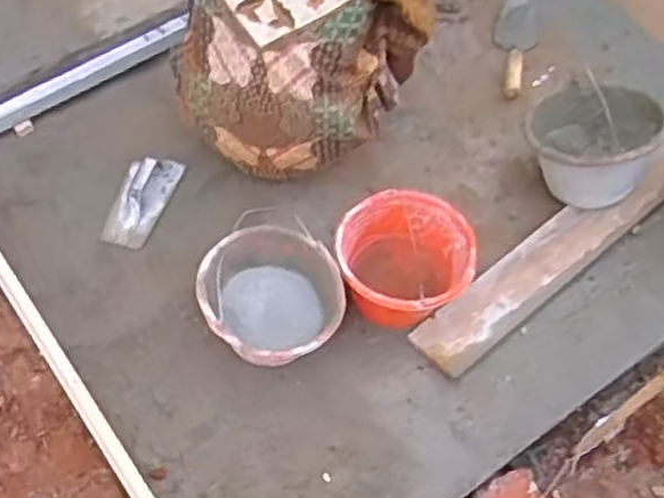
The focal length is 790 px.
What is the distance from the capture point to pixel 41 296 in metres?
1.460

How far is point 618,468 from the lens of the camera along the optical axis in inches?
60.54

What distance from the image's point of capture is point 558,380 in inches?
57.71

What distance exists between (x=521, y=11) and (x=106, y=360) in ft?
4.100

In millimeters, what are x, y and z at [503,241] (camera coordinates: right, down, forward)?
(346, -15, 1632)

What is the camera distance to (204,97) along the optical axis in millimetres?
1465

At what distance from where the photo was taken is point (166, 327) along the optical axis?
1437 millimetres

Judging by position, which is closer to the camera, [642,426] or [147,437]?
[147,437]

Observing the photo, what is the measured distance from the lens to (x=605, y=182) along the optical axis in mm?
1613

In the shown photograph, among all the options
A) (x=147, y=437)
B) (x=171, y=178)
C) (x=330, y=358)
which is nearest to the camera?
(x=147, y=437)

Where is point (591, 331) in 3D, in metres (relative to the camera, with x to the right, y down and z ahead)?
(0.492, 0.157, 1.531)

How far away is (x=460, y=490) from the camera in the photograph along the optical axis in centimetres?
134.2

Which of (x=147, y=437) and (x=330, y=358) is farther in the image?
(x=330, y=358)

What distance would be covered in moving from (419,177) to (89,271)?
0.718 m

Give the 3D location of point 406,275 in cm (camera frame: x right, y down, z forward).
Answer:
(14.0, 5.0, 150.5)

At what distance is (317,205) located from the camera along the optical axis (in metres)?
1.650

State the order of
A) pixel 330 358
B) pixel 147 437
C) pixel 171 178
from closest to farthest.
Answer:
1. pixel 147 437
2. pixel 330 358
3. pixel 171 178

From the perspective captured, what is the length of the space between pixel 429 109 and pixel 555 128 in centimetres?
27.6

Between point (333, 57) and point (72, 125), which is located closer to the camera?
point (333, 57)

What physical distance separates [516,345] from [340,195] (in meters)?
0.468

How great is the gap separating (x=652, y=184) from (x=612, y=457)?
553mm

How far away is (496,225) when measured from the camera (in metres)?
1.669

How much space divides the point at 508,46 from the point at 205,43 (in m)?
0.832
